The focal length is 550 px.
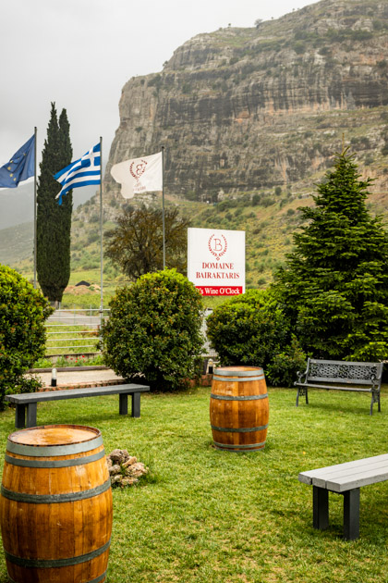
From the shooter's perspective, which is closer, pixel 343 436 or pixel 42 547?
pixel 42 547

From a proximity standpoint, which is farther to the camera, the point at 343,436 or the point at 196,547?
the point at 343,436

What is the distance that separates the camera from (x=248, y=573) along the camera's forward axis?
3.66m

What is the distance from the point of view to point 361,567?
374 cm

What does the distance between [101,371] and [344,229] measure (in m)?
6.85

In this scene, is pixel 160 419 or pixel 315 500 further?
pixel 160 419

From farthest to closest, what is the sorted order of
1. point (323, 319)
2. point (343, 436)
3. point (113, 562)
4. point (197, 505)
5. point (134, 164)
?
point (134, 164) > point (323, 319) > point (343, 436) > point (197, 505) > point (113, 562)

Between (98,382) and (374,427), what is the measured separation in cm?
514

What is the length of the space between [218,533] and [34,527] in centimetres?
172

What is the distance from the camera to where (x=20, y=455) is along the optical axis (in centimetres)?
316

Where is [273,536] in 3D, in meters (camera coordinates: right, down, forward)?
(0.61, 1.85, 4.24)

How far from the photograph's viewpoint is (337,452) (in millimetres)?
6626

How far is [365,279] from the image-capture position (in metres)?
12.6

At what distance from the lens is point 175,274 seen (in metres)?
11.7

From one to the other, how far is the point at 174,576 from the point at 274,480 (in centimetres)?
214

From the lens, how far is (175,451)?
6.56 meters

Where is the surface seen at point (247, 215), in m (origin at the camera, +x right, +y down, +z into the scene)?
(6.93, -9.97, 71.56)

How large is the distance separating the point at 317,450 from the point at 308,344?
625cm

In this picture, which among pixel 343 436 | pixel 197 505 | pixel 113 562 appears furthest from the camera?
pixel 343 436

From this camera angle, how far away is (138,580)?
11.6ft

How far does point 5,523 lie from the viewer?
3164 millimetres

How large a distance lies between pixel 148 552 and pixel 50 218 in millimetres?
34509

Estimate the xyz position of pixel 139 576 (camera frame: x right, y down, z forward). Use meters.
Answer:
(-0.36, 1.84, 3.61)
